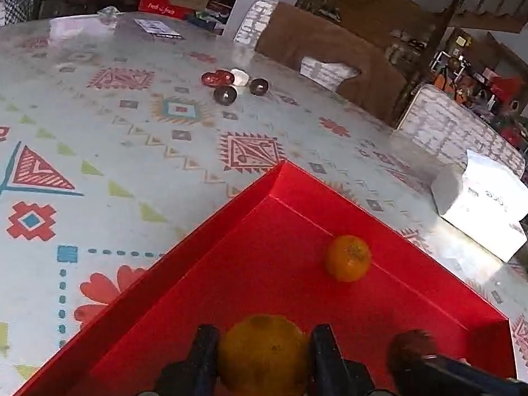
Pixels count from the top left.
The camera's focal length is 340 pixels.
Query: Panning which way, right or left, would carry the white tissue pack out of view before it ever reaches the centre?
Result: Left
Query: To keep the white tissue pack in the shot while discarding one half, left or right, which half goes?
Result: Left
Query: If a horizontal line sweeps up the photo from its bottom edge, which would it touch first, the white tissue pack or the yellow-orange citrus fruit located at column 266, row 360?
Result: The yellow-orange citrus fruit
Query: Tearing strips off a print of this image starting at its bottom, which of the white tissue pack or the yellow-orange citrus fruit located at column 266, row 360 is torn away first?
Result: The yellow-orange citrus fruit
